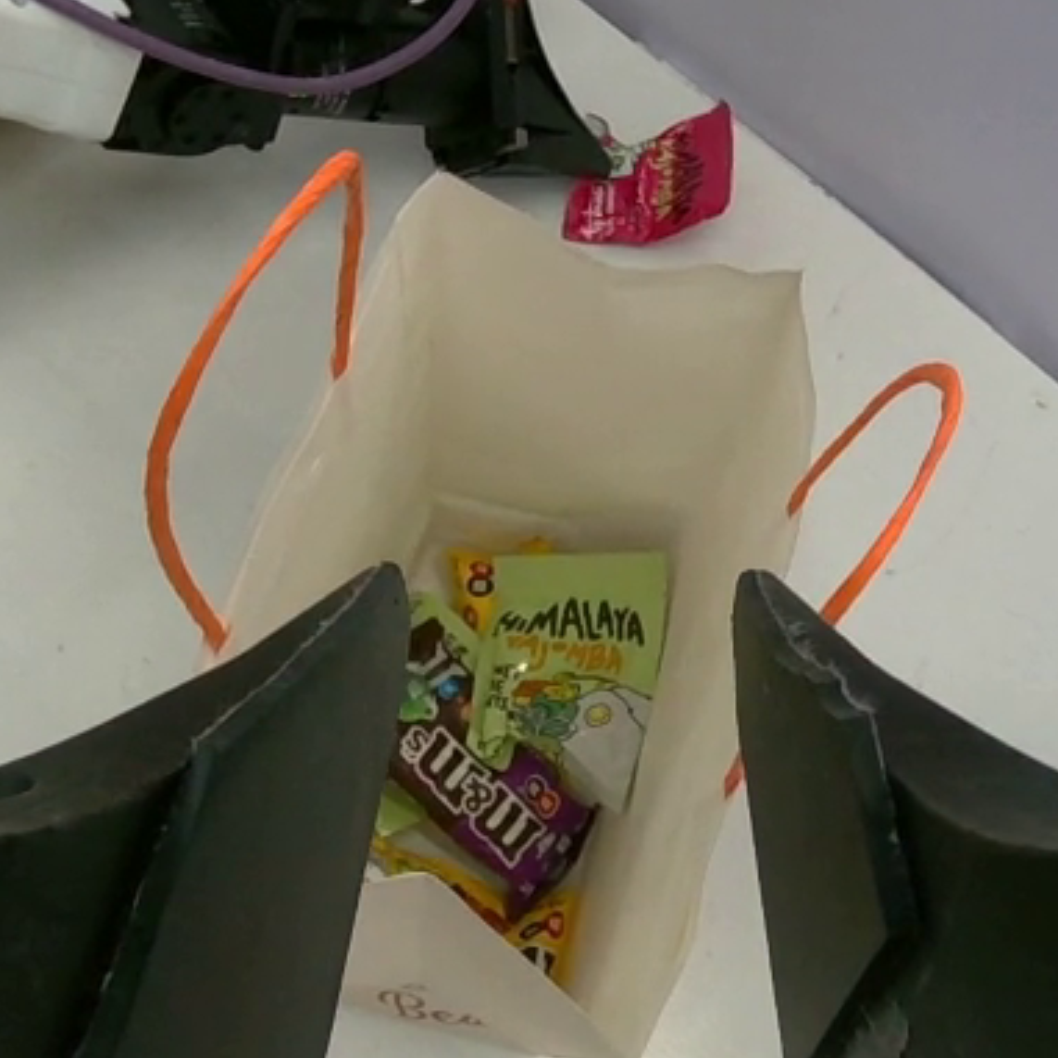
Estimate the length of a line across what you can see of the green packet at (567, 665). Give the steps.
True span ≈ 8.9 cm
Edges: (552, 759), (586, 554)
Apparent span = √((586 − 552)² + (759 − 554)²) = 208 px
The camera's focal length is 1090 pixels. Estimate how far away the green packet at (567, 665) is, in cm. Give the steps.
Distance = focal length × true span ÷ apparent span = 1090 × 8.9 ÷ 208 = 46.6 cm
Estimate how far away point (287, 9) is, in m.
0.47
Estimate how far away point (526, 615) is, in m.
0.48
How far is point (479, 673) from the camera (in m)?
0.47
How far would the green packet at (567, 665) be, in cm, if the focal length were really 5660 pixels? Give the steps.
Distance = focal length × true span ÷ apparent span = 5660 × 8.9 ÷ 208 = 242.2 cm
